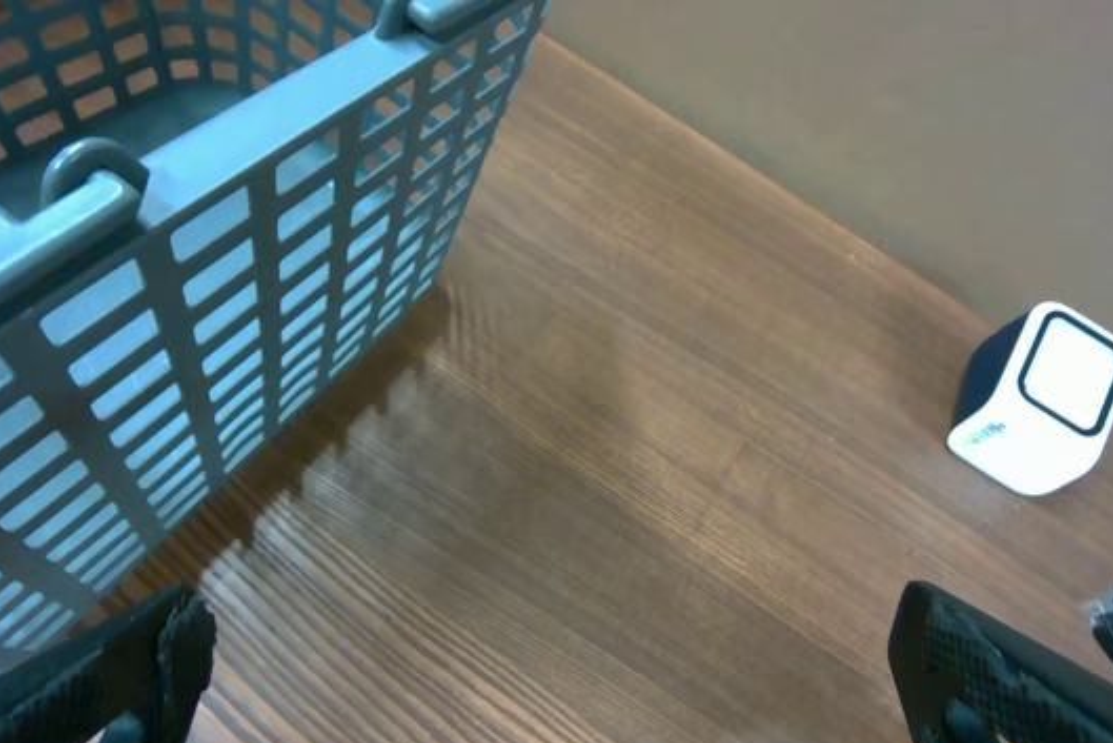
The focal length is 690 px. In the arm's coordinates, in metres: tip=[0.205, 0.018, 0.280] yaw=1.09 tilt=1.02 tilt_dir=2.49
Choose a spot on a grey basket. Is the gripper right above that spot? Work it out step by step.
Grey basket: at (118, 333)
Where the gripper would land: (386, 738)
Gap right in the picture ~ -0.097 m
Gap up in the picture ~ 0.082 m
Picture right, in the arm's axes = (cos(yaw), sin(yaw)) = (cos(1.09), sin(1.09)) = (0.462, 0.887)
Picture up, in the arm's axes = (-sin(yaw), cos(yaw)) = (-0.887, 0.462)
Move = gap right * picture right + gap up * picture up = -0.097 * (0.462, 0.887) + 0.082 * (-0.887, 0.462) = (-0.118, -0.048) m
Target = tip + move = (0.205, 0.018) + (-0.118, -0.048) = (0.087, -0.030) m
Distance to move = sqrt((-0.118)**2 + (-0.048)**2) = 0.127 m
Lined up (within 0.02 m)? 0.127 >= 0.02, so no
